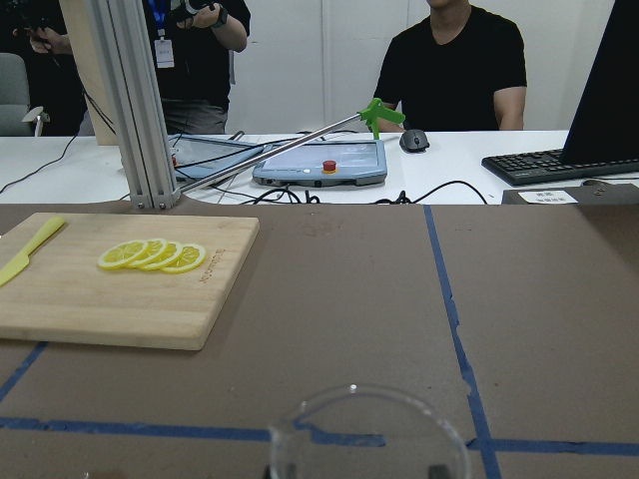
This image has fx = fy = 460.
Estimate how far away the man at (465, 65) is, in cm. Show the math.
Physical span ≈ 47.5 cm
Edges: (382, 65), (524, 65)
Apparent span = 524 - 382 = 142 px
Distance = focal length · physical span / apparent span = 460 · 47.5 / 142 = 153.9 cm
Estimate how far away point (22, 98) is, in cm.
230.9
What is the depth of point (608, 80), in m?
0.626
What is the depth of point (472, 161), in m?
1.096
